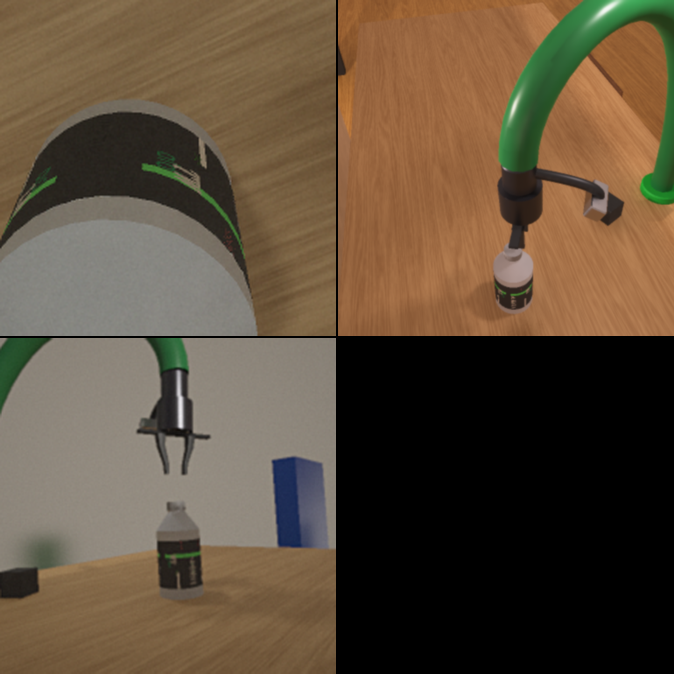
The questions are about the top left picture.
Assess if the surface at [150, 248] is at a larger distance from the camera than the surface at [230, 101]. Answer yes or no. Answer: No
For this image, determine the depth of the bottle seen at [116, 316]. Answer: From the viewpoint of this photo, the bottle seen at [116, 316] is 18.4 cm away.
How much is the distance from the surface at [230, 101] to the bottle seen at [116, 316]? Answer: The Euclidean distance from the surface at [230, 101] to the bottle seen at [116, 316] measures 12.3 cm.
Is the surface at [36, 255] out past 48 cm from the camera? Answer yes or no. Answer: No
